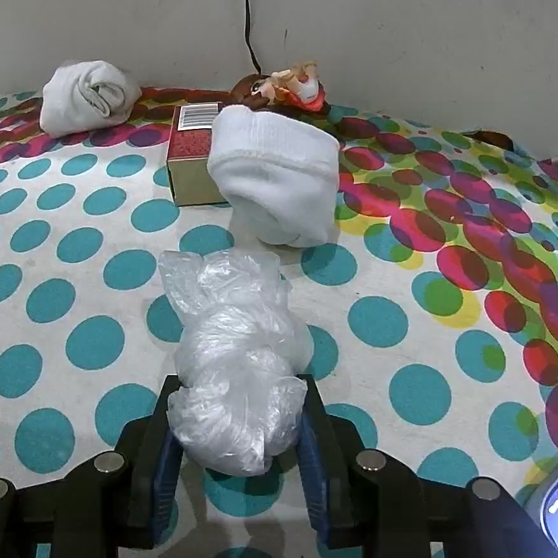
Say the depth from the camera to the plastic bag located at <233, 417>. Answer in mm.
91 mm

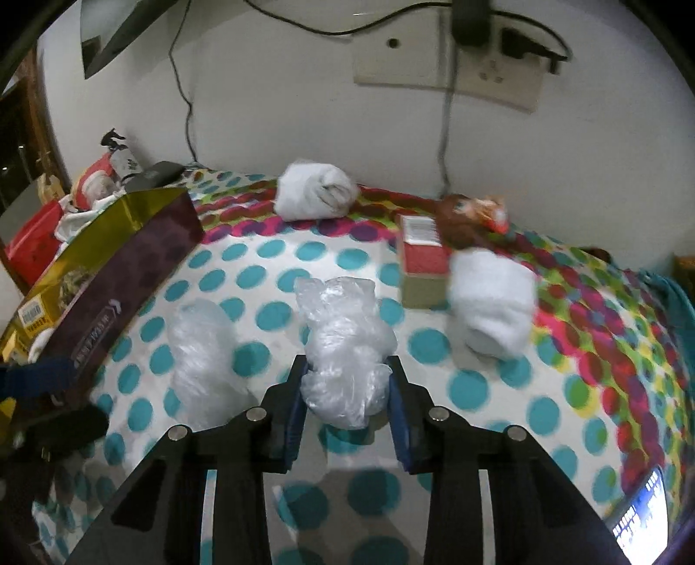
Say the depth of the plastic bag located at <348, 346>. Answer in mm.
101 mm

